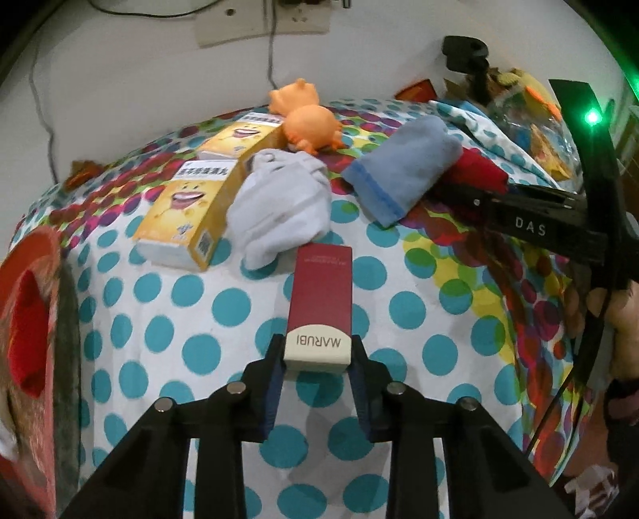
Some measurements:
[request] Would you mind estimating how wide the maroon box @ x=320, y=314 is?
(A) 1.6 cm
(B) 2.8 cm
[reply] B
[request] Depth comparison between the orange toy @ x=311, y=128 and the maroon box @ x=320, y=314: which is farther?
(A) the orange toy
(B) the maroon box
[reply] A
